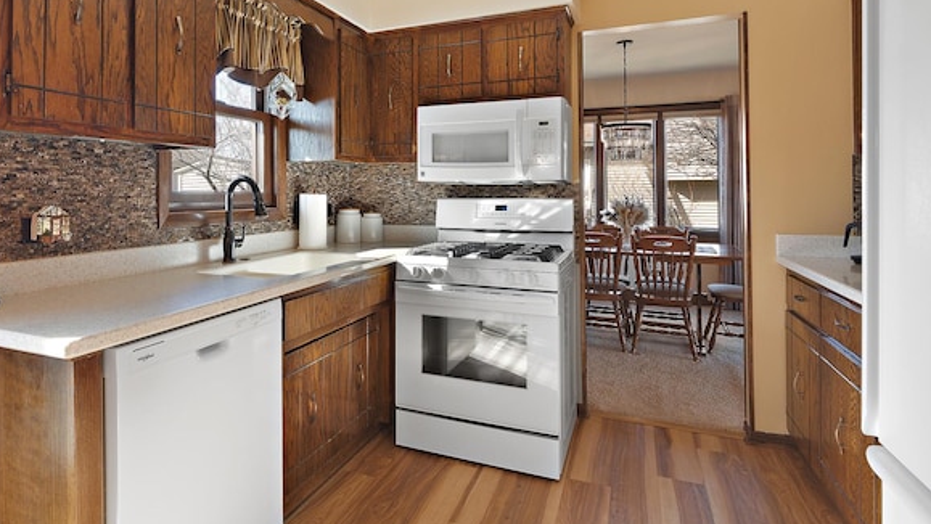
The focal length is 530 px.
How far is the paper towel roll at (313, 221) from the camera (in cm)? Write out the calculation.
Endpoints: (313, 192), (313, 250)
Real span ~ 31.2 cm
Apparent span = 250 - 192 = 58 px
Depth = focal length * real span / apparent span = 530 * 31.2 / 58 = 285.1 cm
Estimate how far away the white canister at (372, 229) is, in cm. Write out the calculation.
Endpoints: (372, 212), (372, 243)
Real span ~ 19.4 cm
Apparent span = 243 - 212 = 31 px
Depth = focal length * real span / apparent span = 530 * 19.4 / 31 = 331.7 cm
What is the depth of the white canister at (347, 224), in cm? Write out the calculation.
Endpoints: (348, 208), (348, 244)
Real span ~ 22.0 cm
Apparent span = 244 - 208 = 36 px
Depth = focal length * real span / apparent span = 530 * 22.0 / 36 = 323.9 cm
